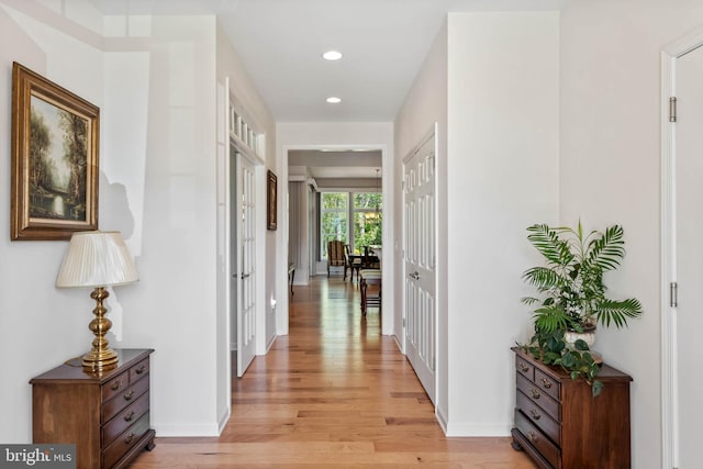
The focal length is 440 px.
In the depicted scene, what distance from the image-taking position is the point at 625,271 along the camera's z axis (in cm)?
214

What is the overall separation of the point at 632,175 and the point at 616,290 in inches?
22.9

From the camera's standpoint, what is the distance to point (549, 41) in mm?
2727

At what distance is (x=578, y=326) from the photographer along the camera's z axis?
2211 mm

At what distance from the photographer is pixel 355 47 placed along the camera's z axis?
325cm

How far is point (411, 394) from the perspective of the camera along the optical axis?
3434 mm

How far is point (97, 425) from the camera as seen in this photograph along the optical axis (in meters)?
2.06

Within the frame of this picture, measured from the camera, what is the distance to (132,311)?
2.71 m

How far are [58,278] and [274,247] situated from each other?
10.0 ft

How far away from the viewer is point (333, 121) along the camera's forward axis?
5.26 meters

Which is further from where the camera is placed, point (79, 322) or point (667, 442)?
point (79, 322)

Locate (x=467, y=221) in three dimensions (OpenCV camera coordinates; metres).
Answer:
(0.72, -0.08, 2.71)

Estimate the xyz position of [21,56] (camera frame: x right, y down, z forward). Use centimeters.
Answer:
(-152, -82, 202)

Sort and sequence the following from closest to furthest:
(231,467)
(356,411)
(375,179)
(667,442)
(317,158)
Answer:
(667,442) → (231,467) → (356,411) → (317,158) → (375,179)

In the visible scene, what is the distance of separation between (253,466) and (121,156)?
198 cm

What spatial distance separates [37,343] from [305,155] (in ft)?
24.1

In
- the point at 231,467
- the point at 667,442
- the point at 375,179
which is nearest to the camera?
the point at 667,442

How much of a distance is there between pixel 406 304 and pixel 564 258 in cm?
231

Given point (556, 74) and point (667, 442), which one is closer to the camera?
point (667, 442)

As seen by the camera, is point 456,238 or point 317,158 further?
point 317,158

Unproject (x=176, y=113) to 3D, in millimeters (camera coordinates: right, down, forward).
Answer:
(-1079, -744, 2695)

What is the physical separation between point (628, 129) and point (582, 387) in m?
1.25

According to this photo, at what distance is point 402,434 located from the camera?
276 centimetres
